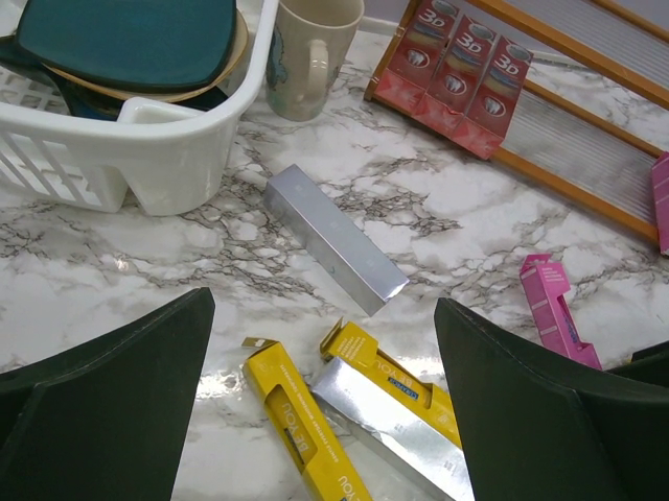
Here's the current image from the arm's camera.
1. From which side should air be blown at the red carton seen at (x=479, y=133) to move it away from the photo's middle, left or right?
left
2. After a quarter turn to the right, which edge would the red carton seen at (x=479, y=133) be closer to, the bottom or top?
bottom
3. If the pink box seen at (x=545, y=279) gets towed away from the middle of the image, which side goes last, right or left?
left
